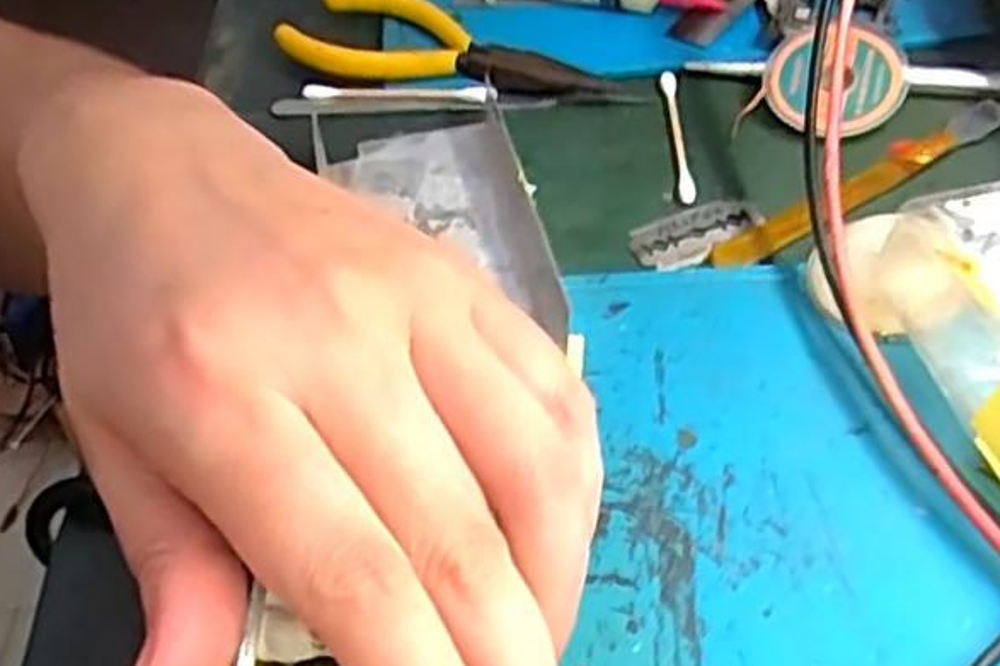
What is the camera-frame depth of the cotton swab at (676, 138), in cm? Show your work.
Edges: (668, 70), (687, 206)
Real size across the line of sight: about 4.6 cm
Size in the image = sqrt((687 - 668)^2 + (206 - 70)^2) = 137 px
Focal length: about 1020 px
Depth = focal length * real size / size in the image = 1020 * 4.6 / 137 = 34.2 cm
